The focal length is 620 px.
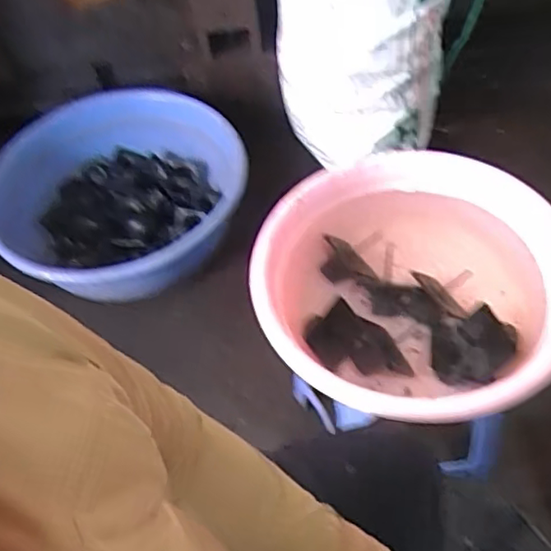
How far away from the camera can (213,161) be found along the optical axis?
1.717m

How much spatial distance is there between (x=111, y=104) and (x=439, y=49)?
3.161 feet

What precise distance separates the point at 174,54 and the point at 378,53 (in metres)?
0.681

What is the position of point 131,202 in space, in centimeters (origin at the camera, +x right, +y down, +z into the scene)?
(-39.3, -19.9, 171.6)

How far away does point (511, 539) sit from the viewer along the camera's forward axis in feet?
3.620

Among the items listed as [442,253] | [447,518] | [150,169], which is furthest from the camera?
[150,169]

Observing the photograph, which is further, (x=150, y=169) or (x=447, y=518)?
(x=150, y=169)

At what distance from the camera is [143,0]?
5.645 ft

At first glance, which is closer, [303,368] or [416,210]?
[303,368]

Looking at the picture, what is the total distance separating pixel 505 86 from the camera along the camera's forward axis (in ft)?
5.523

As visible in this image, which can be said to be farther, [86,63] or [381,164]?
[86,63]

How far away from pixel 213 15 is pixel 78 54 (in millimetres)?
486

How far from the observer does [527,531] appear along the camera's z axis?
1095mm

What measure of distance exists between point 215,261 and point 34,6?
3.193 feet

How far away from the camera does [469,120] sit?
1714 mm

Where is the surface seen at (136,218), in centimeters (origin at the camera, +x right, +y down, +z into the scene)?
(-36.5, -15.0, 164.6)

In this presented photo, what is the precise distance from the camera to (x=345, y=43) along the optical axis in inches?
55.38

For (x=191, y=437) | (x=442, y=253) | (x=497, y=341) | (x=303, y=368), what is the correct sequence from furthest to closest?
(x=442, y=253), (x=497, y=341), (x=303, y=368), (x=191, y=437)

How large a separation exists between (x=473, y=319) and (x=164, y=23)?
131.6cm

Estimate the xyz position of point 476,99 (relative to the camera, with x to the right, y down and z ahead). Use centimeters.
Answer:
(55.2, -48.2, 169.5)

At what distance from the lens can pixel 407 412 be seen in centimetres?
70.8

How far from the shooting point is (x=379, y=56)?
1.389 metres

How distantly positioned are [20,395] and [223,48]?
5.341 ft
